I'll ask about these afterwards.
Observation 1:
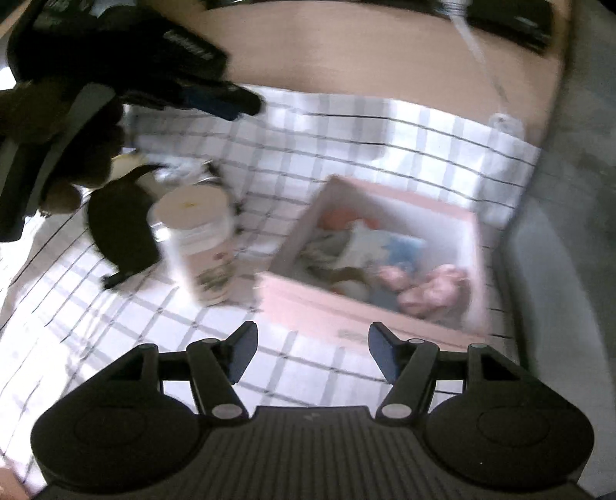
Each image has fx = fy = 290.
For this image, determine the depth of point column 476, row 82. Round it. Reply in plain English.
The camera depth at point column 476, row 82 is 11 in.

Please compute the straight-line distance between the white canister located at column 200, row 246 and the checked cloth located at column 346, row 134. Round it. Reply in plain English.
The distance from the white canister located at column 200, row 246 to the checked cloth located at column 346, row 134 is 10 in.

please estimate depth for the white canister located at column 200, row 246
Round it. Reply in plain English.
Judging by eye, the white canister located at column 200, row 246 is 9 in from the camera.

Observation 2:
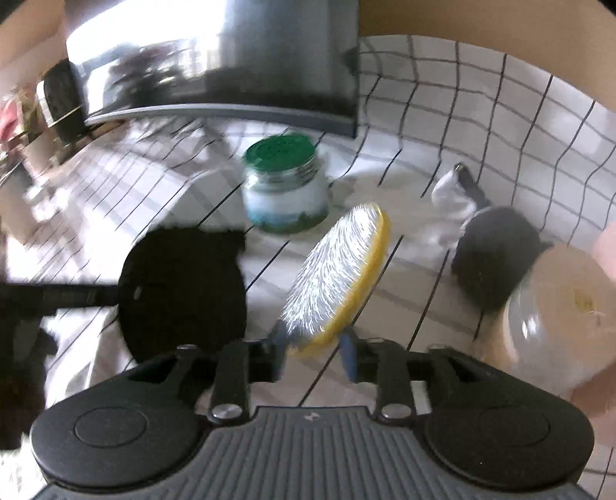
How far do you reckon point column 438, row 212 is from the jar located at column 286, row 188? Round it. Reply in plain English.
In the real scene, point column 438, row 212 and the jar located at column 286, row 188 are separated by 6 in, point to point.

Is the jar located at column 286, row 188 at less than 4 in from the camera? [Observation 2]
No.

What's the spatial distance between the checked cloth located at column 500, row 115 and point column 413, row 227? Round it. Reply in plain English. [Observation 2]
Measured point to point, the checked cloth located at column 500, row 115 and point column 413, row 227 are 6 in apart.

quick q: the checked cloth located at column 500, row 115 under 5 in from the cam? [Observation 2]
No.

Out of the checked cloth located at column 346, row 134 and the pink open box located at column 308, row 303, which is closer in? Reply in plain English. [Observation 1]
Comparing how far the checked cloth located at column 346, row 134 and the pink open box located at column 308, row 303 are from the camera, the nearer is the pink open box.

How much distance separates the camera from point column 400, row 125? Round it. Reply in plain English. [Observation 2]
Point column 400, row 125 has a depth from the camera of 11 in.

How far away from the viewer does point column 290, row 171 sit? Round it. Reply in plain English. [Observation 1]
Point column 290, row 171 appears at a camera distance of 16 in.

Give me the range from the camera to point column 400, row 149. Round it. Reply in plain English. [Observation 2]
The distance between the lens and point column 400, row 149 is 11 in.

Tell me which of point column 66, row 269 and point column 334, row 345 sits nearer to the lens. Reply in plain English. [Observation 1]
Looking at point column 66, row 269 and point column 334, row 345, what sits nearer the lens is point column 334, row 345.

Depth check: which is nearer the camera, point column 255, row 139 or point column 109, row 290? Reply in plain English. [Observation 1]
Looking at point column 255, row 139 and point column 109, row 290, what sits nearer the lens is point column 109, row 290.

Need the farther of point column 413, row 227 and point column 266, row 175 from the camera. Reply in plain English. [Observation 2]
Between point column 413, row 227 and point column 266, row 175, the more distant from the lens is point column 413, row 227.

